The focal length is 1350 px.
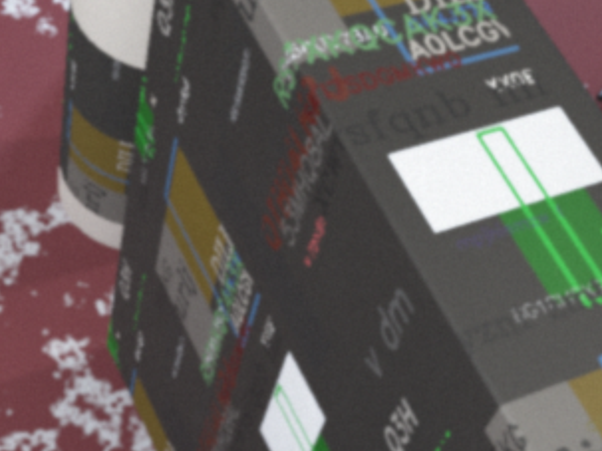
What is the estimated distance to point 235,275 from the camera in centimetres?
33.2

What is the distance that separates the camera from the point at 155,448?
0.44 m

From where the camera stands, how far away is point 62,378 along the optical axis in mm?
454

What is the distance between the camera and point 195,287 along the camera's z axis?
1.188 feet

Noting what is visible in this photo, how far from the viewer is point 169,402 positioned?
41.4cm

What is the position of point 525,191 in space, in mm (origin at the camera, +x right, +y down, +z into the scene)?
(43, -7, 261)

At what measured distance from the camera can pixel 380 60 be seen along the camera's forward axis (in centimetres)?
27.4

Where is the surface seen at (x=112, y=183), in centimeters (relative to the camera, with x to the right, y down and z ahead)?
(-6.4, -1.4, 46.0)

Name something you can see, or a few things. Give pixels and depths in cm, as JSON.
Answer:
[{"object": "box", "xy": [396, 291], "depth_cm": 25.6}]

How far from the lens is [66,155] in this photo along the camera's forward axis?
0.47 metres

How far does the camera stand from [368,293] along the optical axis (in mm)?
267
